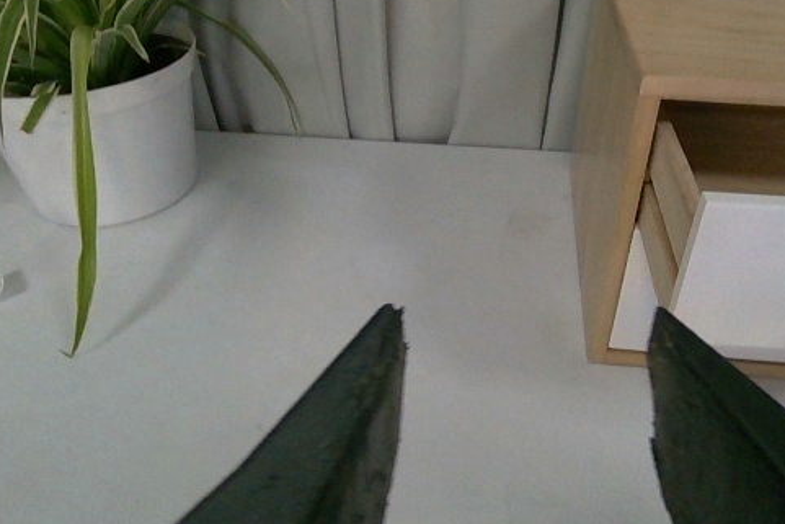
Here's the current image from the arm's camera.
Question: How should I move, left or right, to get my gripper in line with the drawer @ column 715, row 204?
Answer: Right

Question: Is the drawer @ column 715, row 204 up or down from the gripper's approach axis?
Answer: Down

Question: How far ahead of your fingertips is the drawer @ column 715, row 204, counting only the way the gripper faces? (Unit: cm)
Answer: 15.1 cm

